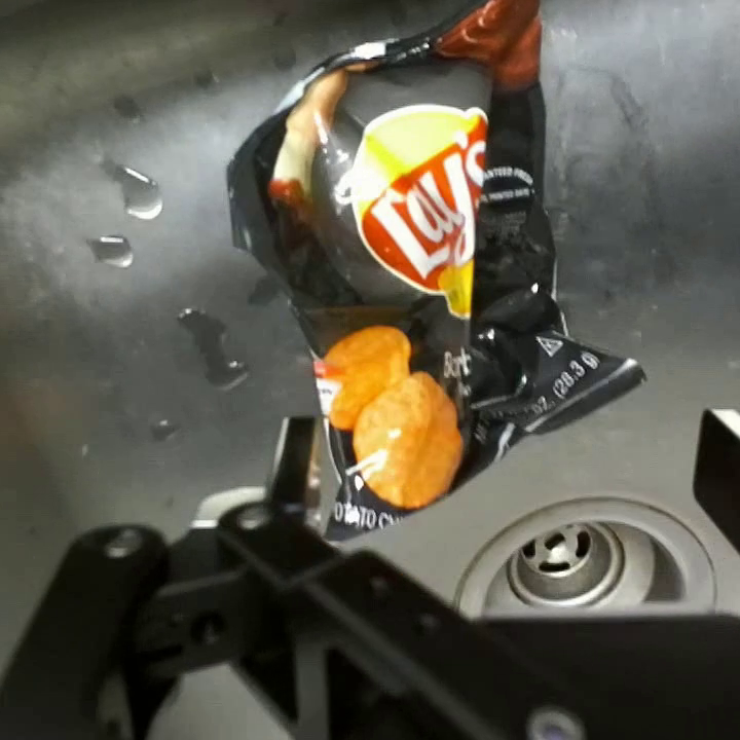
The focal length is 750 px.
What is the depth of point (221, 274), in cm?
26.1
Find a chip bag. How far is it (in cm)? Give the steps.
Position in the image: (386, 209)
Edge pixels: (362, 44), (492, 462)
Span in the image = √((492 - 362)² + (462 - 44)²) = 438 px
True span ≈ 13.4 cm
Distance = focal length × true span / span in the image = 750 × 13.4 / 438 = 22.9 cm
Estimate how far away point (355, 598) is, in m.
0.09
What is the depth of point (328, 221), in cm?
21.4
